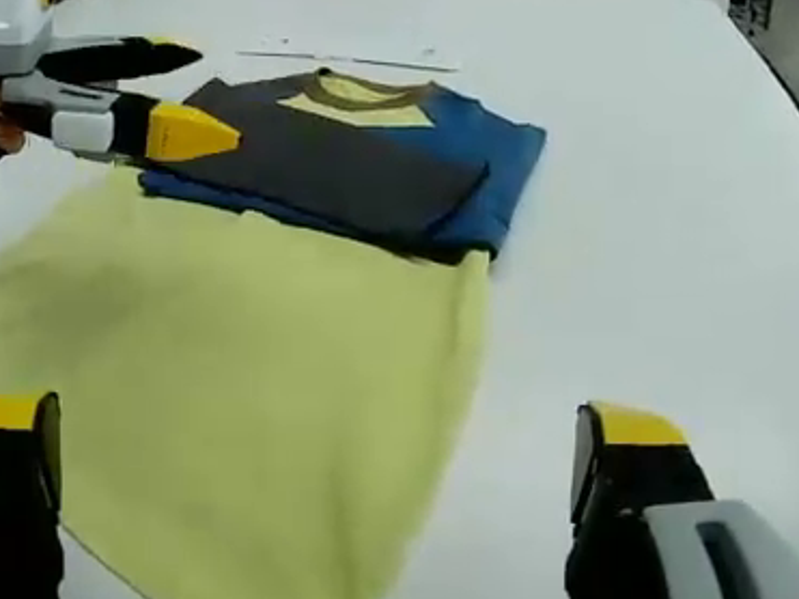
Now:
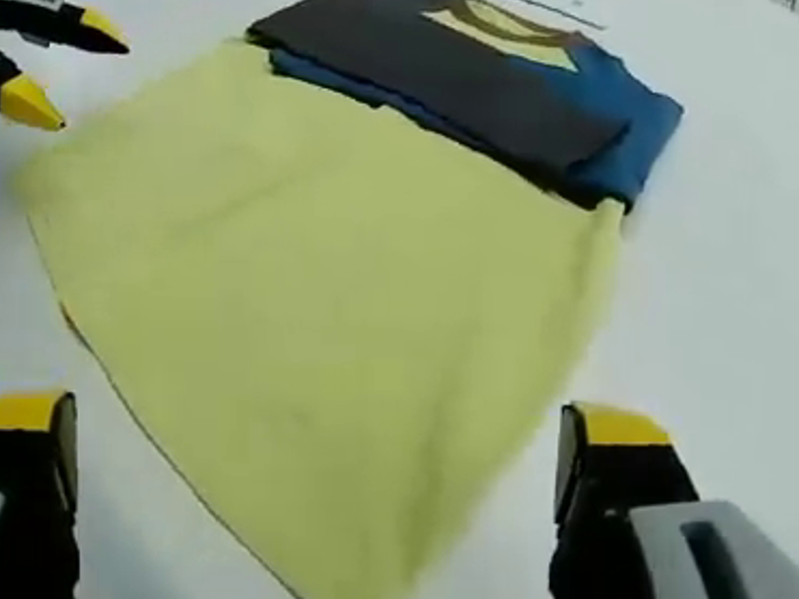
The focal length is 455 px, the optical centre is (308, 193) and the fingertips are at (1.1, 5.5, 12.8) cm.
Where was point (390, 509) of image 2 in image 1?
[316, 582]
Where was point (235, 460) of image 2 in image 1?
[171, 560]
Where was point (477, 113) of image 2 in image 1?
[335, 196]
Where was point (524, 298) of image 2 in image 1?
[399, 370]
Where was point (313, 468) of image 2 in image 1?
[238, 559]
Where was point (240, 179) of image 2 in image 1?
[127, 307]
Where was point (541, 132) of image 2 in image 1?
[399, 200]
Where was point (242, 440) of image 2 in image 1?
[172, 543]
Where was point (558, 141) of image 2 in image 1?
[417, 204]
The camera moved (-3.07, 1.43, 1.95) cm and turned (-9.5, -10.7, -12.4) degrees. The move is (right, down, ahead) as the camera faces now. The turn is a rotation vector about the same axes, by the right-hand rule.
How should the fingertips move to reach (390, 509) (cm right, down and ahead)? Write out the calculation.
Same point in image 1: (316, 582)
Lens distortion: too large to triangulate
Depth ≈ 13.3 cm
Right of the camera ≈ 2.9 cm
Down from the camera ≈ 11.4 cm
From the fingertips = (right, down, depth) - fingertips = (2.9, 11.4, 13.3) - (1.1, 5.5, 12.8) = (1.8, 5.9, 0.5) cm
Is that point where the fingertips would close? no
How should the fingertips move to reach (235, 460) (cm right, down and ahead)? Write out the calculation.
Same point in image 1: (171, 560)
Lens distortion: too large to triangulate
Depth ≈ 15.4 cm
Right of the camera ≈ -2.8 cm
Down from the camera ≈ 10.4 cm
From the fingertips = (right, down, depth) - fingertips = (-2.8, 10.4, 15.4) - (1.1, 5.5, 12.8) = (-3.9, 4.9, 2.6) cm
Is that point where the fingertips would close? no
